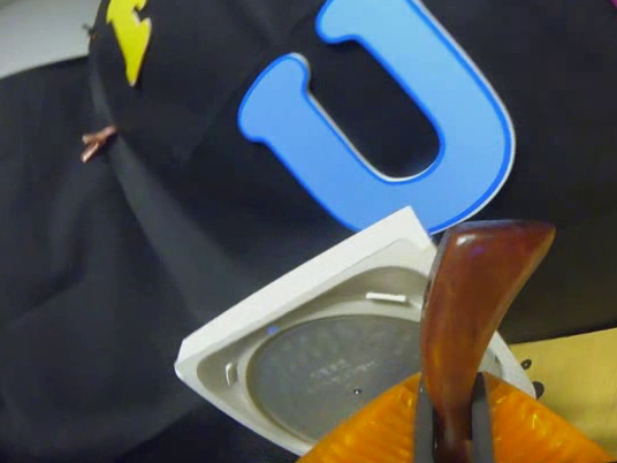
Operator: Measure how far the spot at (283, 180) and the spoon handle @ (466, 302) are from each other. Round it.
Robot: 0.41 m
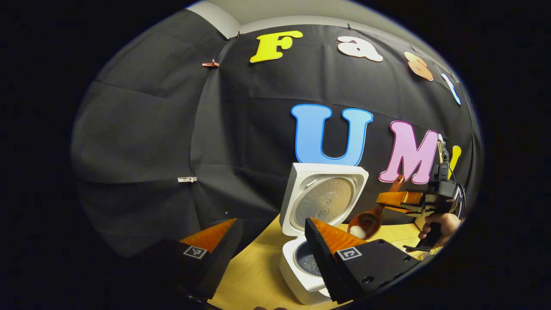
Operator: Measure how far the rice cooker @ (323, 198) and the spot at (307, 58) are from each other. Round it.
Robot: 0.65 m
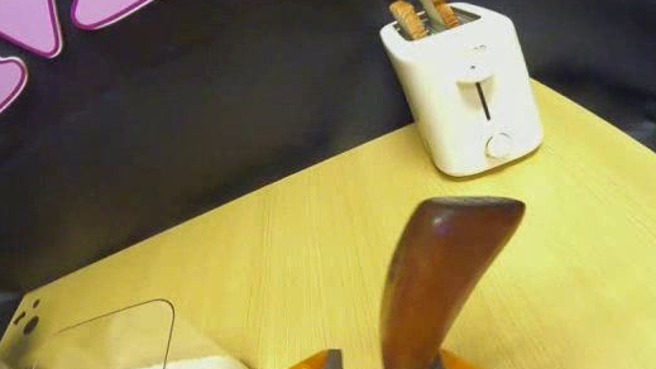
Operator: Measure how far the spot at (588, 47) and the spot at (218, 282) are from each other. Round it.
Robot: 0.56 m
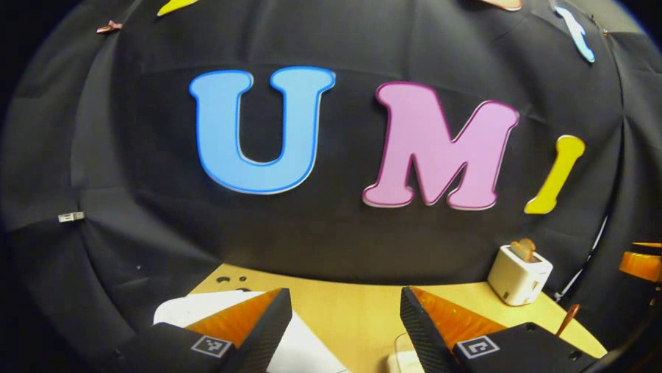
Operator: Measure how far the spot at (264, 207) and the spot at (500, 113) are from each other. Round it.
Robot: 0.61 m
